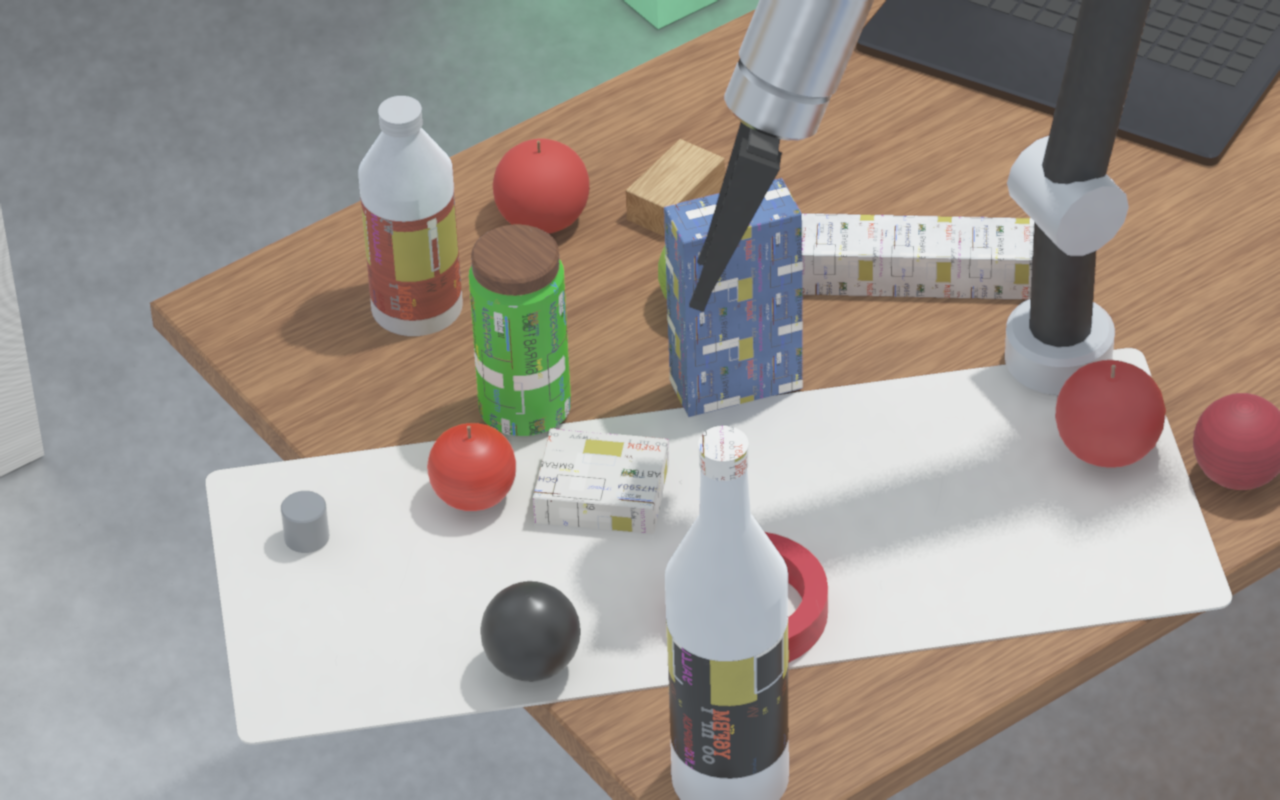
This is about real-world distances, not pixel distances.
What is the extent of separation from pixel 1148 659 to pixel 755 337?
899 mm

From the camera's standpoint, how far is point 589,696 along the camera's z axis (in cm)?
281.6

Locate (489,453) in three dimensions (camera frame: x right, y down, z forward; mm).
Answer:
(-103, 37, 2908)

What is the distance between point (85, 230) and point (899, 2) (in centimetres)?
116.5

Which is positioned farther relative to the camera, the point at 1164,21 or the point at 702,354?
the point at 1164,21

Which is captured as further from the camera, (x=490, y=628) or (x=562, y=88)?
(x=562, y=88)

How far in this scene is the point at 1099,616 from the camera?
285.3 cm

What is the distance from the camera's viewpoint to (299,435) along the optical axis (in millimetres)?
3004

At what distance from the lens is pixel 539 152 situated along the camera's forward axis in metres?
3.116

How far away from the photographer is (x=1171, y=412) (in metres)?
2.996

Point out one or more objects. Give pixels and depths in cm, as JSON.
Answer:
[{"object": "bottle", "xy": [727, 640], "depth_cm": 262.0}, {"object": "block", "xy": [673, 184], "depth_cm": 314.3}]

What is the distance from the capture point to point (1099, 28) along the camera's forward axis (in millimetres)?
2817

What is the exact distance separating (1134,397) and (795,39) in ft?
1.326

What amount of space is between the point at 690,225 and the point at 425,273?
0.233 metres

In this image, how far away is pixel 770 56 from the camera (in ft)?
8.817

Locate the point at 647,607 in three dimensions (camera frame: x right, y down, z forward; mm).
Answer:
(5, 140, 2871)

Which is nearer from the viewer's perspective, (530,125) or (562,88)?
(530,125)

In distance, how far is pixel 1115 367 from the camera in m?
2.928
